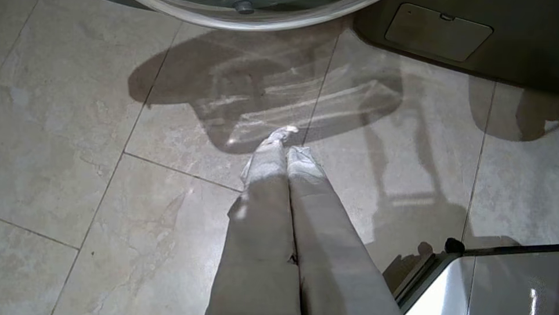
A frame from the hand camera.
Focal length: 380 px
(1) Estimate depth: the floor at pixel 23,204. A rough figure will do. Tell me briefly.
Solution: Depth: 70 centimeters.
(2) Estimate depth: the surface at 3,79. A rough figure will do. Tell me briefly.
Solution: Depth: 77 centimeters.
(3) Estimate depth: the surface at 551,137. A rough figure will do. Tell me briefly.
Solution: Depth: 79 centimeters.
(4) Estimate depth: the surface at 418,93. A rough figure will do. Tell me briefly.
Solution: Depth: 80 centimeters.
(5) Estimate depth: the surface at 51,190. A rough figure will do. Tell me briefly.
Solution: Depth: 71 centimeters.
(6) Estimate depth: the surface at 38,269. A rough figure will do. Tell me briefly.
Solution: Depth: 67 centimeters.
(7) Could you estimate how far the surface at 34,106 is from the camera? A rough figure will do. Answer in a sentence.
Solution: The surface at 34,106 sits about 76 centimeters away.
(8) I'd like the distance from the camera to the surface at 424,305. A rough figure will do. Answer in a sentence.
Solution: The depth is 45 centimeters.
